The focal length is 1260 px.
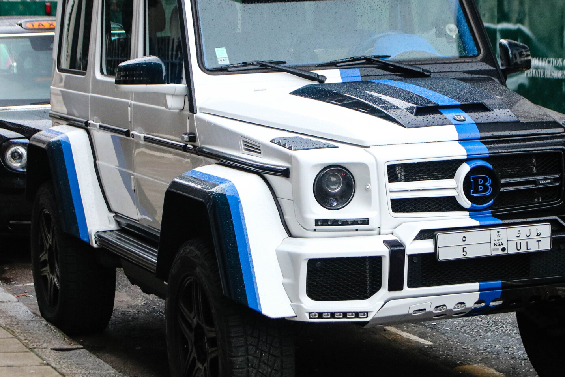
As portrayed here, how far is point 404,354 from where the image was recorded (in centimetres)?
698

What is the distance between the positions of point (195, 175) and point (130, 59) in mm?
1327

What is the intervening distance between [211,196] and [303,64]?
1.16 meters

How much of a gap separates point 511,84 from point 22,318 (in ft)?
44.9

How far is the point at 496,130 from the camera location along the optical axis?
202 inches

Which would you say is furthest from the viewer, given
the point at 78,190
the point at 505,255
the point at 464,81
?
the point at 78,190

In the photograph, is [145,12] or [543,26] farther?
[543,26]

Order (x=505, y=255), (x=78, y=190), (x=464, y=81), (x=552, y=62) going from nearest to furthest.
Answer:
(x=505, y=255) < (x=464, y=81) < (x=78, y=190) < (x=552, y=62)

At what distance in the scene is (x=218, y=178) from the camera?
5.27 meters

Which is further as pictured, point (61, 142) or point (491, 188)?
point (61, 142)

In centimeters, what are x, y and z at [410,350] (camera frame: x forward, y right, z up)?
(707, 71, -91)

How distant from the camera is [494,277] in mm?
5050

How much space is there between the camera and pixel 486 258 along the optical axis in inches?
198

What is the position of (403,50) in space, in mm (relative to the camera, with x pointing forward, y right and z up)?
(6234, 601, 683)

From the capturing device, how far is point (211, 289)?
5173mm

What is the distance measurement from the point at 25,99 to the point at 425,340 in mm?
4942

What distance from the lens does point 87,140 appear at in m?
7.25

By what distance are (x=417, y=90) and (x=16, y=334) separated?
289 centimetres

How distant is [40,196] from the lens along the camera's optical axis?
25.1 feet

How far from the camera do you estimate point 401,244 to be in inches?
192

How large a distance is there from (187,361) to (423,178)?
1.42 meters

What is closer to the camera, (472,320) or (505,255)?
(505,255)

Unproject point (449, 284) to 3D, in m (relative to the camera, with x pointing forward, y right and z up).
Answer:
(4.96, 0.66, -0.38)
